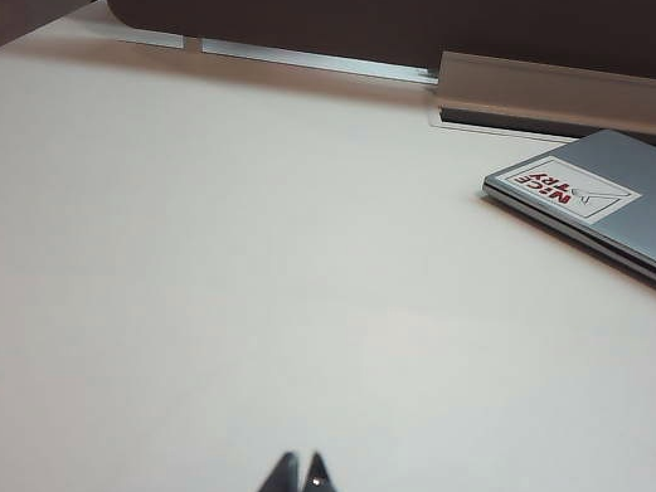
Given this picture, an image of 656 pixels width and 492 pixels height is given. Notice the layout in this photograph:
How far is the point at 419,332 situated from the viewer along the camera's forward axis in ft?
1.10

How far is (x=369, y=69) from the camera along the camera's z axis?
0.77 metres

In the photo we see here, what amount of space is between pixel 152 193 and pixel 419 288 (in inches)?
8.50

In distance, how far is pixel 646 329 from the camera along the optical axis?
1.172 feet

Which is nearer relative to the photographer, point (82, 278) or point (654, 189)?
point (82, 278)

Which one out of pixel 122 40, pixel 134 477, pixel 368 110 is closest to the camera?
pixel 134 477

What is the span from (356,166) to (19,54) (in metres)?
0.44

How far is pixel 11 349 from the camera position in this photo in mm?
297

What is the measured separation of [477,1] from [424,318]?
486mm

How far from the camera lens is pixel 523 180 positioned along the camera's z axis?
0.48 meters

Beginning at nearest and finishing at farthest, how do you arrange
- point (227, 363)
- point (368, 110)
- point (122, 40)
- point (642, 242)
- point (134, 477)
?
point (134, 477) → point (227, 363) → point (642, 242) → point (368, 110) → point (122, 40)

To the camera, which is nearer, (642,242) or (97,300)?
(97,300)

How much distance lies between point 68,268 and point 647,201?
44.1 centimetres

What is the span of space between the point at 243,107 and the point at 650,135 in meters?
0.49

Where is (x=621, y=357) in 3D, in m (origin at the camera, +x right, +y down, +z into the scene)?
(0.174, 0.066, 0.331)

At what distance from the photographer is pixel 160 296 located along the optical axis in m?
0.34

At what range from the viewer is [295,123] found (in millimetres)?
587

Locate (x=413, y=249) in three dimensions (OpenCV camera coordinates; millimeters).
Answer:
(62, 3, 410)

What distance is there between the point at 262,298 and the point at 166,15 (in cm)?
52.9

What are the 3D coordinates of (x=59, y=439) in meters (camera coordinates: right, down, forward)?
(-0.116, 0.084, 0.256)

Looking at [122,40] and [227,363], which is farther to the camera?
[122,40]

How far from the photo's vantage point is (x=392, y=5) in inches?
27.19

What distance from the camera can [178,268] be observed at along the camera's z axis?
1.200ft
